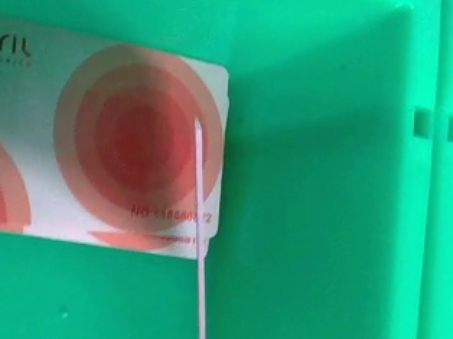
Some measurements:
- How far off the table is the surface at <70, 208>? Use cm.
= 0.0
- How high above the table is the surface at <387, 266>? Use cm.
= 6.5
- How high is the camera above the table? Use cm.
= 14.9
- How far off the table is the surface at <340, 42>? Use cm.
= 4.7
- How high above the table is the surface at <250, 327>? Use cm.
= 1.6
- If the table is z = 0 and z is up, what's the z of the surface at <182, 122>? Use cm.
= 0.0
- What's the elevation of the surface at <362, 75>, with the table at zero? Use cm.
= 5.5
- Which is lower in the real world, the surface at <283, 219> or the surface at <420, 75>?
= surface at <283, 219>
